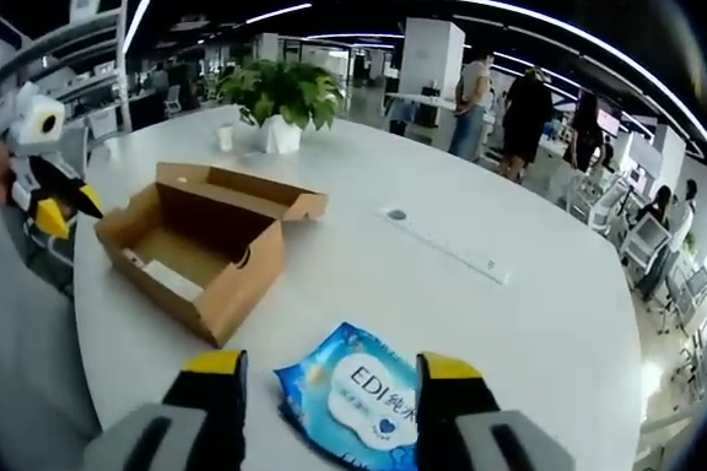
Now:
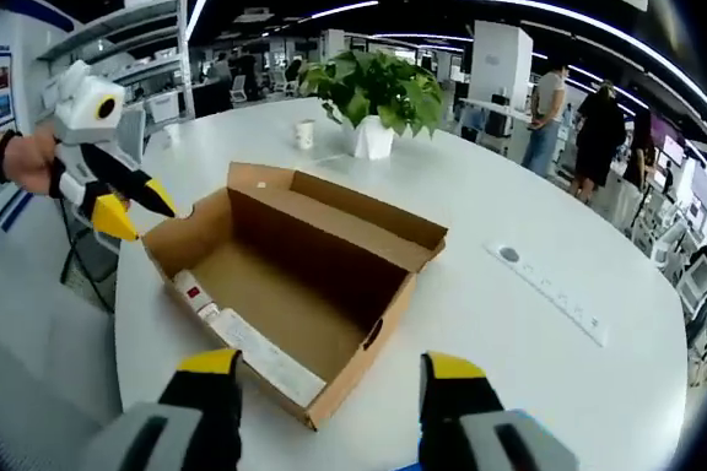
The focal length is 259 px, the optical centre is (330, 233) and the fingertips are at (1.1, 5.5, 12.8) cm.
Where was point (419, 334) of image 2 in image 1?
[299, 275]
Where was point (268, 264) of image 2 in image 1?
[190, 240]
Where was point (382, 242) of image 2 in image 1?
[266, 207]
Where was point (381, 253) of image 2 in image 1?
[259, 210]
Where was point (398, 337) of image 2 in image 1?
[283, 279]
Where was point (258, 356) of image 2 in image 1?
[171, 283]
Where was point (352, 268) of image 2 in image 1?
[243, 229]
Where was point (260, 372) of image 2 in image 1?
[172, 292]
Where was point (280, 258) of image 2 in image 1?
[198, 232]
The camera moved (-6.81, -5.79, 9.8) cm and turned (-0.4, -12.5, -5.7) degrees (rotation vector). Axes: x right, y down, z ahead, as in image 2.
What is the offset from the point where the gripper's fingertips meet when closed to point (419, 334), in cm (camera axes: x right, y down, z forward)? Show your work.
Match in image 1: (299, 275)
Lens distortion: too large to triangulate
Depth ≈ 27.3 cm
Right of the camera ≈ 10.3 cm
Down from the camera ≈ 11.7 cm
From the fingertips = (right, down, depth) − fingertips = (10.3, 11.7, 27.3) − (1.1, 5.5, 12.8) = (9.2, 6.2, 14.5) cm
Is that point where the fingertips would close? no
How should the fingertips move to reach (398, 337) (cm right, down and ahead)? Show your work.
Match in image 1: (283, 279)
Lens distortion: too large to triangulate
Depth ≈ 27.0 cm
Right of the camera ≈ 7.7 cm
Down from the camera ≈ 11.9 cm
From the fingertips = (right, down, depth) − fingertips = (7.7, 11.9, 27.0) − (1.1, 5.5, 12.8) = (6.6, 6.4, 14.2) cm
Is that point where the fingertips would close? no
